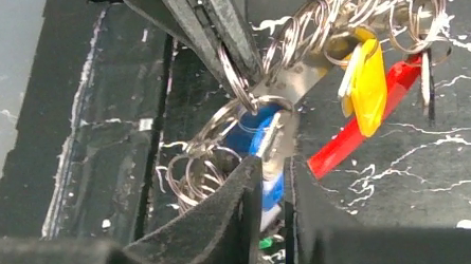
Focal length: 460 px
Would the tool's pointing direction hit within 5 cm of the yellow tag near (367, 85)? Yes.
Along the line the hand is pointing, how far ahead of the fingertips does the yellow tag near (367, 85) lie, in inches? 0.8 in.
